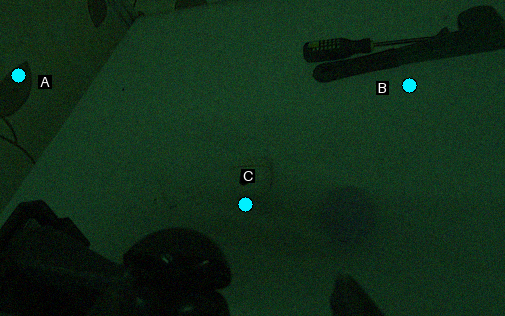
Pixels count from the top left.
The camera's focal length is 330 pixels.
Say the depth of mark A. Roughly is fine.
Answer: 0.61 m
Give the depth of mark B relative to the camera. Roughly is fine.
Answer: 0.41 m
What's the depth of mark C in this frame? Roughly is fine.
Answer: 0.40 m
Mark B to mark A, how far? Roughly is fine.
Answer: 0.69 m
